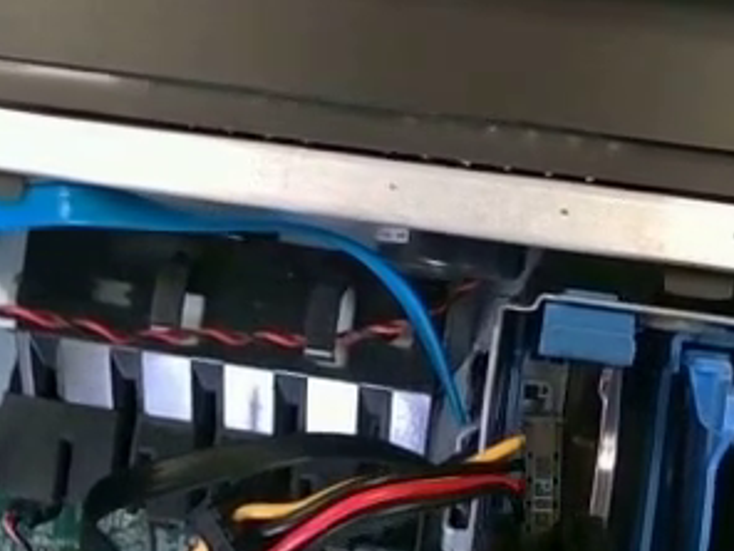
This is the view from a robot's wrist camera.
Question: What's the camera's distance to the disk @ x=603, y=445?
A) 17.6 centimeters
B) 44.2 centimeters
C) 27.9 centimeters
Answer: A) 17.6 centimeters

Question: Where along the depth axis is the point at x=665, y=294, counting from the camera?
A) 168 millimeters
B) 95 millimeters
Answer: A) 168 millimeters

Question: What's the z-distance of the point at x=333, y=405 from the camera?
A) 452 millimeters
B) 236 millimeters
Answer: B) 236 millimeters

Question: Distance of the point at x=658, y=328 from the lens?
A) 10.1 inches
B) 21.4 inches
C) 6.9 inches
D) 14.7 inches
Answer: C) 6.9 inches

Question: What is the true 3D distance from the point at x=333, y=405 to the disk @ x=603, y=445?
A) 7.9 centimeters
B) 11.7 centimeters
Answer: A) 7.9 centimeters

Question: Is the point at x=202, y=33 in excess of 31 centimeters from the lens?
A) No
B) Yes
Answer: A) No

